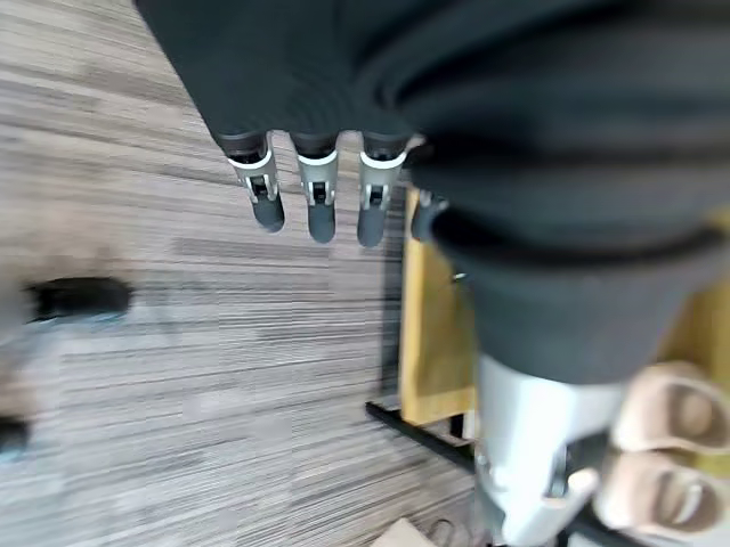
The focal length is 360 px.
Input: Point (662,179) and point (327,137): which of them is farther from the lens?
A: point (327,137)
B: point (662,179)
Output: A
Input: Depth ordering question: point (90,223) in front of point (330,302) relative to the camera?
A: Yes
B: No
Output: A
Input: Give the depth of point (73,483) relative to the camera.
A: 10.6 inches
B: 20.2 inches
Output: B
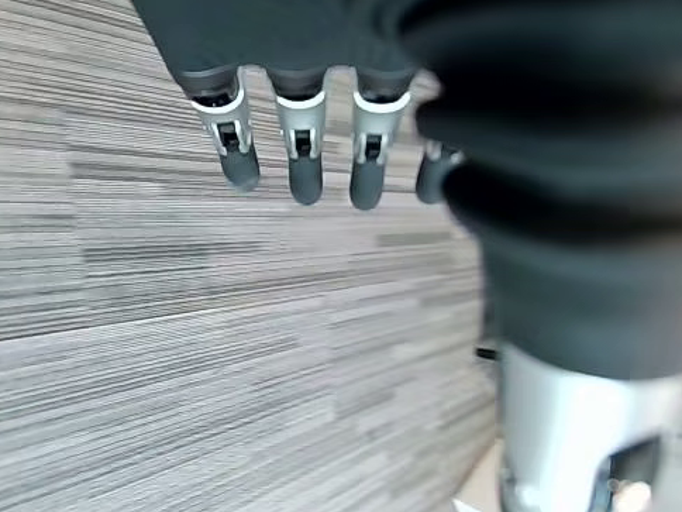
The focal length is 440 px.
Input: Point (292,26) and point (251,256): which of them is farther from the lens?
A: point (251,256)
B: point (292,26)
Output: A
Input: Depth ordering question: point (361,30) in front of point (320,254) relative to the camera?
A: No
B: Yes
Output: B
Input: Give the depth of point (358,19) relative to the camera.
A: 6.1 inches
B: 2.8 inches
Output: B
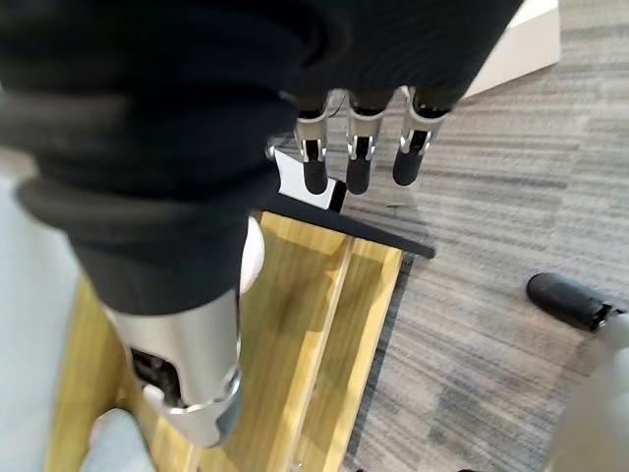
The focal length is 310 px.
Input: Point (109,170) and point (77,326): which of them is farther from the lens?
A: point (77,326)
B: point (109,170)
Output: A
Input: Depth ordering question: point (541,146) in front of point (107,406) relative to the camera?
A: Yes
B: No
Output: B
Input: Give the depth of point (310,274) relative to the camera.
A: 75.9 inches
B: 37.5 inches
C: 18.6 inches
Output: C
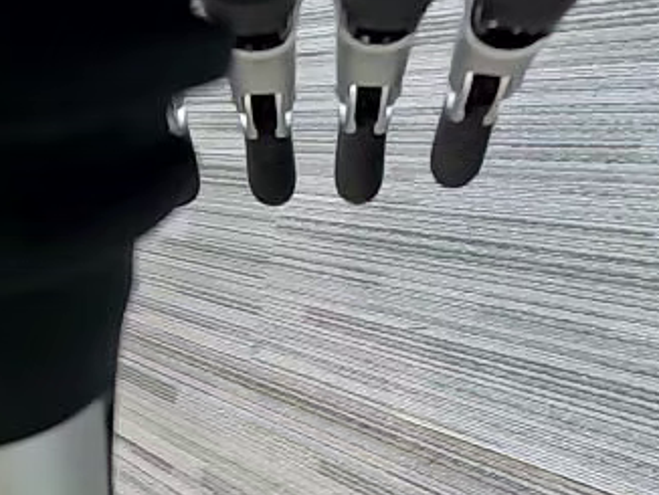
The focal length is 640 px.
Input: Point (263,140) and point (207,338): which of them is farther from the lens?
A: point (263,140)
B: point (207,338)
Output: B
Input: Depth ordering question: point (348,178) in front of point (269,328) relative to the camera?
A: No
B: Yes
Output: B
Input: Give the depth of point (203,344) relative to the camera.
A: 22.6 inches
B: 57.3 inches
C: 36.0 inches
Output: C
